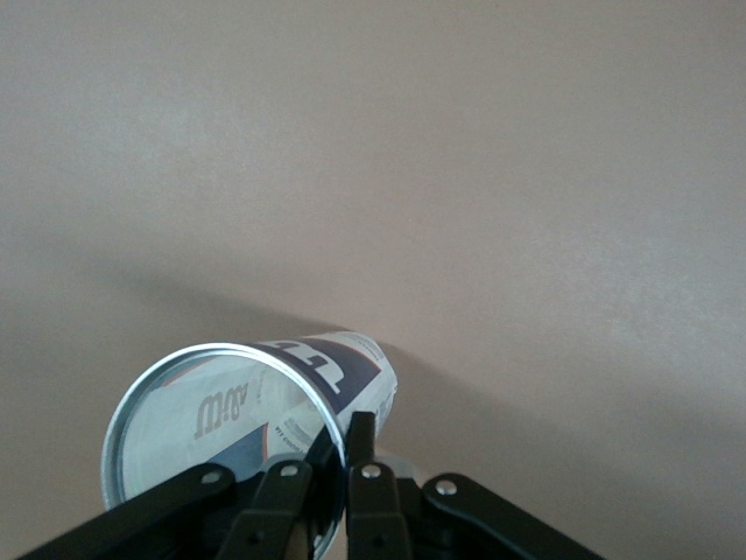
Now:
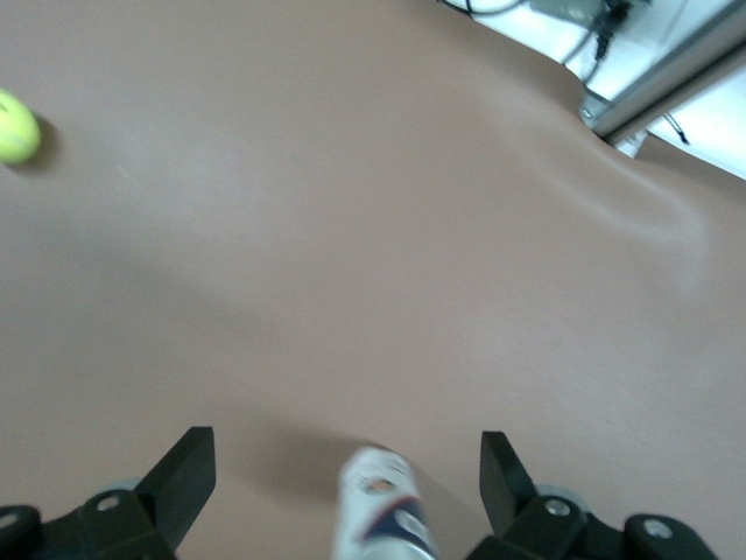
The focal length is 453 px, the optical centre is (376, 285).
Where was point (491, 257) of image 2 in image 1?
out of view
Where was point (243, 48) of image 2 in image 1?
out of view
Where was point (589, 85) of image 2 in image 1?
out of view
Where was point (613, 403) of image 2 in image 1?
[668, 177]
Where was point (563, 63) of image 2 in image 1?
out of view
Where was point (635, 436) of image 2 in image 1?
[711, 224]
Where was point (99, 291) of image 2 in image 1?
out of view
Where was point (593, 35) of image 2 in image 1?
out of view
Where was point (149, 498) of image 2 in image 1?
on the gripper
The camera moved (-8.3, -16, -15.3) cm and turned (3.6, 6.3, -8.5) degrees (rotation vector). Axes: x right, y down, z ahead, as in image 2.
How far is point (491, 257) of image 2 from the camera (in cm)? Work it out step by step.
Same point in image 1: out of view, so can't triangulate
Depth by eye ≈ 50.9 cm
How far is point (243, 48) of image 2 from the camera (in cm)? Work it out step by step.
Same point in image 1: out of view, so can't triangulate
Depth by eye ≈ 51.1 cm
